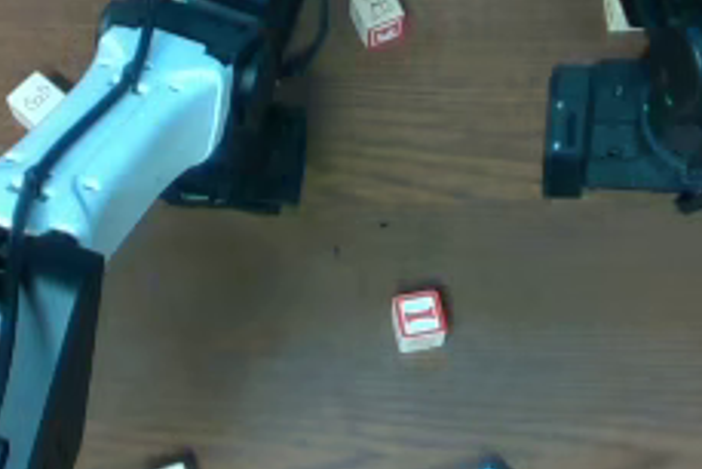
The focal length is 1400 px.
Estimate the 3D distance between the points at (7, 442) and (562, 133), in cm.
32.9
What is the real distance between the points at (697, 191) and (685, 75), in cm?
16.3
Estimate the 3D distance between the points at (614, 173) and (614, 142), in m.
0.015
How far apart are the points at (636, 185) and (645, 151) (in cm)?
1.8
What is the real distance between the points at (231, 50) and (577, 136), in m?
0.179
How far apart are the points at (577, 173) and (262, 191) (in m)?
0.227
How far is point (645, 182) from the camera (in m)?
0.681
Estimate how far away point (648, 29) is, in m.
0.629
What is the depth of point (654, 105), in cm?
62.2
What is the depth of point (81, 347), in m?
0.535
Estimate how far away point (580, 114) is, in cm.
70.8
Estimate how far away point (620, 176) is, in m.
0.682
